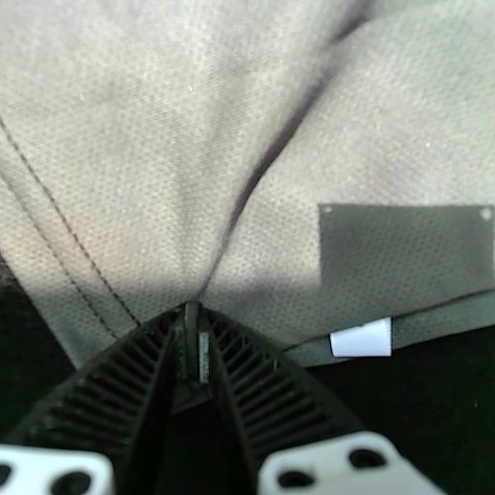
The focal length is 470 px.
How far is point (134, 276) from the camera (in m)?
0.13
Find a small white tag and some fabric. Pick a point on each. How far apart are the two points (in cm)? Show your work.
Small white tag: pixel (364, 340), depth ≈ 13.5 cm
Fabric: pixel (154, 152), depth ≈ 12.8 cm
Gap in the image plane ≈ 7.8 cm
Depth gap = 13.5 - 12.8 = 0.7 cm
Total distance = √(gap in the image plane² + depth gap²) = √(7.8² + 0.7²) = 7.8 cm
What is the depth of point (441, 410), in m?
0.15
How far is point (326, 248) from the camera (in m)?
0.13
